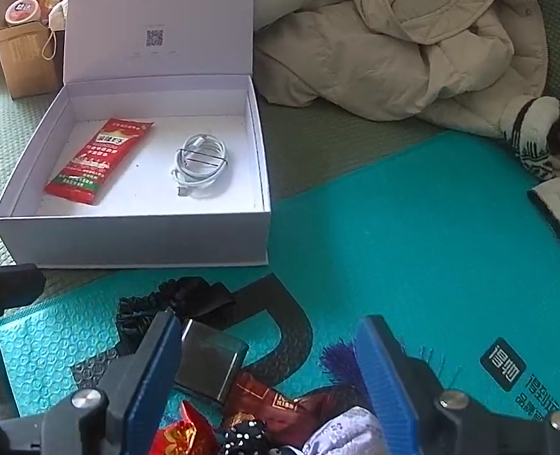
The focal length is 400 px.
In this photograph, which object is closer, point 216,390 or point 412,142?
point 216,390

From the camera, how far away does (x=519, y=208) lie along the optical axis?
415 millimetres

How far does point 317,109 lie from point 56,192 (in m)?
0.339

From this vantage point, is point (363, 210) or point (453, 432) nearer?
point (453, 432)

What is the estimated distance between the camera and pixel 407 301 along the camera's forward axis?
1.038 ft

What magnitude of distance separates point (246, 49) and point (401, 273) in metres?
0.300

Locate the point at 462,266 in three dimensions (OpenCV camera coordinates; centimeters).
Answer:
(17.3, 3.7, 34.7)

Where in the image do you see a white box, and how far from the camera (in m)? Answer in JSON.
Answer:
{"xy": [143, 236], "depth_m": 0.284}

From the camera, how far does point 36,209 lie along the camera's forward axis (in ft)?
1.096

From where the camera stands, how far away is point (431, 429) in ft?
0.229

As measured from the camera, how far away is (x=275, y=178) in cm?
40.6

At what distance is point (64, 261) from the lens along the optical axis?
294mm

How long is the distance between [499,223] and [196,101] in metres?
0.377

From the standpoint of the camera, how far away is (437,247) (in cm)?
35.9

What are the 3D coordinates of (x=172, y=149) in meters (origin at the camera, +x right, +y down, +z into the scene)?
(-0.117, -0.084, 0.414)

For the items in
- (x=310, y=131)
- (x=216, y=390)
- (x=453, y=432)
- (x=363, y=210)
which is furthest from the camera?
(x=310, y=131)

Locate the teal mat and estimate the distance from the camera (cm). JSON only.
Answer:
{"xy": [400, 223], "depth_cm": 37.5}

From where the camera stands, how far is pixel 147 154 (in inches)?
15.90

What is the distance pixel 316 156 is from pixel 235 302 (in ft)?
0.717

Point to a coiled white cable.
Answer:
[202, 162]

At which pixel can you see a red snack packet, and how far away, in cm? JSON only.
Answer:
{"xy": [101, 162], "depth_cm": 37.3}
